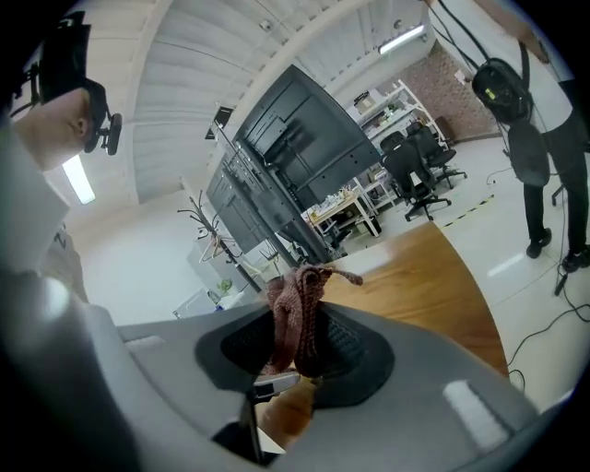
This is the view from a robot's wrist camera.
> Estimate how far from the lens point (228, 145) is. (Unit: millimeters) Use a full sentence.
The camera is separated from point (228, 145) by 688 mm.
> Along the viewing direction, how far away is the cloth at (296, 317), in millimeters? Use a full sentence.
The camera is separated from the cloth at (296, 317) by 89 mm.
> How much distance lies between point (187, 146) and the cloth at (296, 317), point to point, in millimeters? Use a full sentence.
The distance of point (187, 146) from the cloth at (296, 317) is about 2807 mm.
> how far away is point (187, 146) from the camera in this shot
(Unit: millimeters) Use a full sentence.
Point (187, 146) appears at a camera distance of 1690 mm.
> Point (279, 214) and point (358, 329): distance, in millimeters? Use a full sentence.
The 3D distance between point (279, 214) and point (358, 329) comes to 763 mm.
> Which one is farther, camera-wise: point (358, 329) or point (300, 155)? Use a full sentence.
For point (358, 329) versus point (300, 155), the deeper object is point (300, 155).
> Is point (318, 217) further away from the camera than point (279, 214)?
Yes.
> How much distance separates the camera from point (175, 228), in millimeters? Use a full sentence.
The camera sees point (175, 228) at a depth of 1963 mm.
